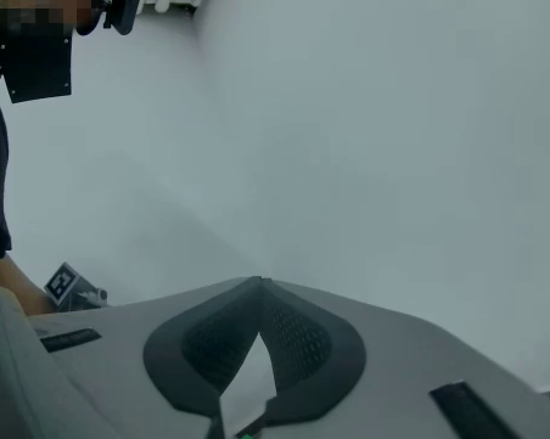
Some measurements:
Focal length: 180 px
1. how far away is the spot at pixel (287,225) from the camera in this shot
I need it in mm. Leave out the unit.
857
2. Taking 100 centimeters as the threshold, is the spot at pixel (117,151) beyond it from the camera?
no
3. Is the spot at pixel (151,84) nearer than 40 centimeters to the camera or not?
no
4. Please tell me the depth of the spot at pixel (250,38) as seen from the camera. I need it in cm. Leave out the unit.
68.5
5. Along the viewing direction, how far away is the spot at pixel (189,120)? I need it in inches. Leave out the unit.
35.6
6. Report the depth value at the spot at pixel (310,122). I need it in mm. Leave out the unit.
638
